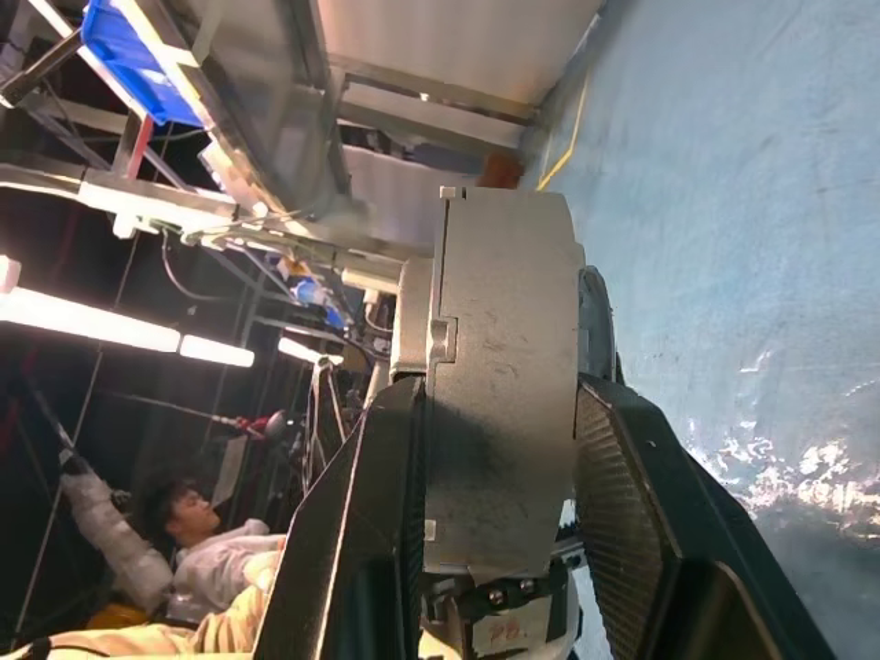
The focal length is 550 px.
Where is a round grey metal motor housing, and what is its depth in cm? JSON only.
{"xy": [497, 414], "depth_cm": 9.1}
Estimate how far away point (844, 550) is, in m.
0.164
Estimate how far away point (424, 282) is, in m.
0.112
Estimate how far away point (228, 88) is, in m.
0.620
